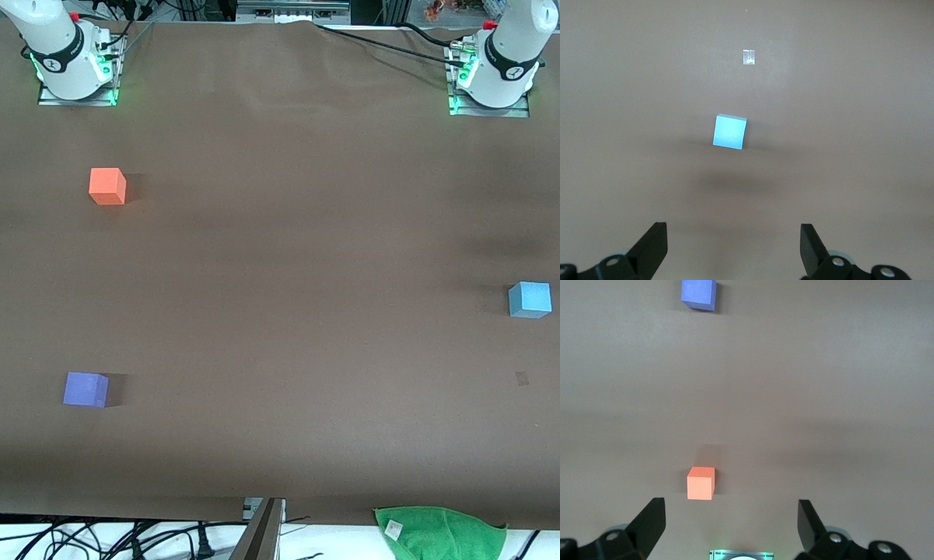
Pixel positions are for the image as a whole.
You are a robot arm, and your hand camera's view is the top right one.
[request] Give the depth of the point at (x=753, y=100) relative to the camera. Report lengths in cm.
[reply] 50.3 centimetres.
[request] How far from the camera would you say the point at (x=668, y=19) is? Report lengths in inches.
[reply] Somewhere near 18.4 inches.
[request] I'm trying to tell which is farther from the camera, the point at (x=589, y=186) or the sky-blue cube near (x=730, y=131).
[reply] That's the point at (x=589, y=186).
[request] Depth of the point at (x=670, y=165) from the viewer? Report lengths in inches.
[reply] Depth: 20.8 inches.
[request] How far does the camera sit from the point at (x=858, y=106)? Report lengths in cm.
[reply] Estimated at 51.1 centimetres.
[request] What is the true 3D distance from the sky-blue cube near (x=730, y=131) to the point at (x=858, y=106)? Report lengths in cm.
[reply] My estimate is 29.8 centimetres.
